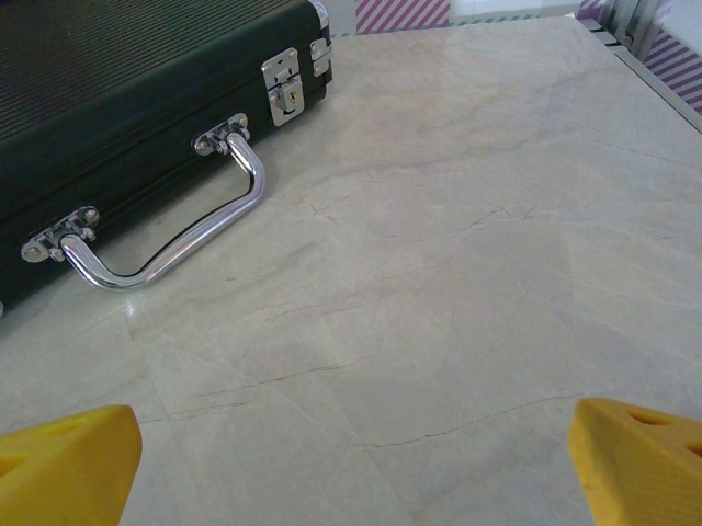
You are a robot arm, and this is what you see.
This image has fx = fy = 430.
Looking at the image, how far left or right of the fingertips is the black case @ (113, 84)? Measure in cm. Answer in JSON. Use signs: + is right. Answer: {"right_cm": -11.5}
Along the gripper's pointing direction, would the black case @ (113, 84) lie beyond a 9 centimetres advance? Answer in JSON. Answer: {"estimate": true}
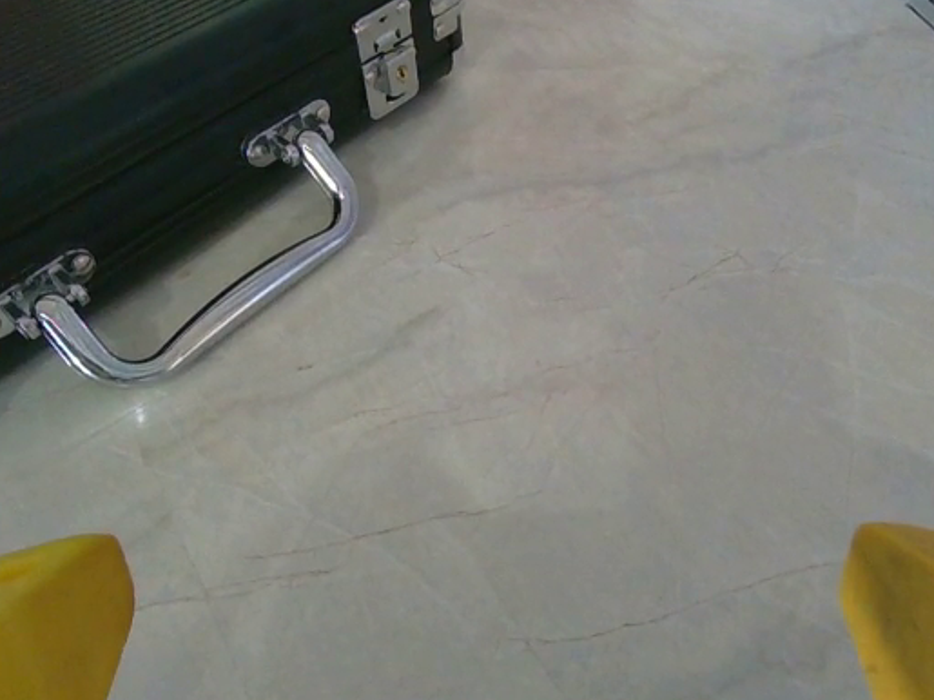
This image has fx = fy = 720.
Looking at the image, how far left or right of the fingertips is the black case @ (111, 22)? Measure in cm. Answer in JSON. Positive means right. Answer: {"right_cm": -12.0}
Along the gripper's pointing direction, would the black case @ (111, 22) lie beyond a 10 centimetres advance? Answer in JSON. Answer: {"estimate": true}
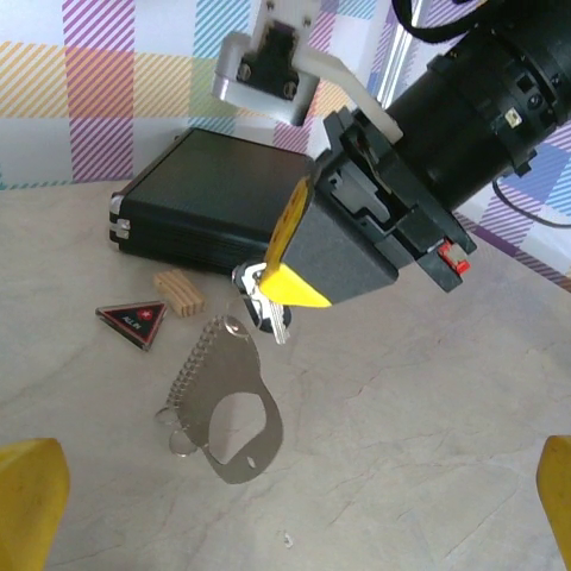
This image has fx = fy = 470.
Looking at the image, how far left or right of the fingertips is the red-and-black triangular tag @ (136, 321)? Measure in cm. Answer in JSON. Use signs: + is right. Answer: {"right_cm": -15.1}
Along the gripper's pointing direction, would the small wooden block @ (187, 300) lie beyond a 70 centimetres advance? Answer in JSON. Answer: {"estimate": false}
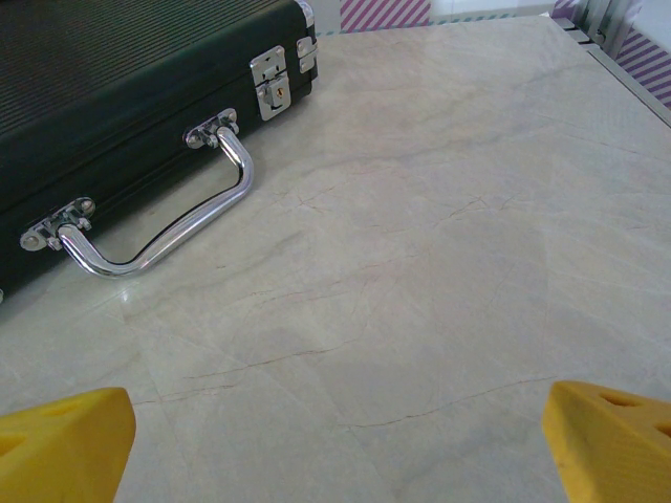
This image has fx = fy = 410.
Looking at the image, how far left or right of the fingertips is the black case @ (108, 79)? Measure in cm. Answer in JSON. Count right as positive. Answer: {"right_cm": -11.6}
Along the gripper's pointing direction, would the black case @ (108, 79) lie beyond a 30 centimetres advance? Answer in JSON. Answer: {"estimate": false}
